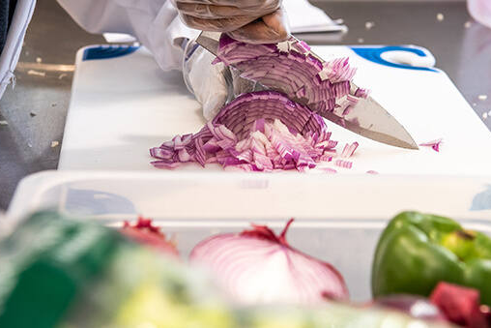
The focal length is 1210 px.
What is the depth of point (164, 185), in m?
0.592
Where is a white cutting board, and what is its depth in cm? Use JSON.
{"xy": [166, 111], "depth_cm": 92.9}
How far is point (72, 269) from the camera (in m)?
0.484
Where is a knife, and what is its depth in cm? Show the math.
Pixel: (360, 112)
Edge pixels: (199, 35), (416, 145)
Apparent size = √((416 - 199)² + (145 - 35)²) = 243 px
True size ≈ 17.2 cm
Distance = focal length · true size / apparent size = 1210 · 17.2 / 243 = 85.6 cm
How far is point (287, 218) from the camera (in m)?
0.601
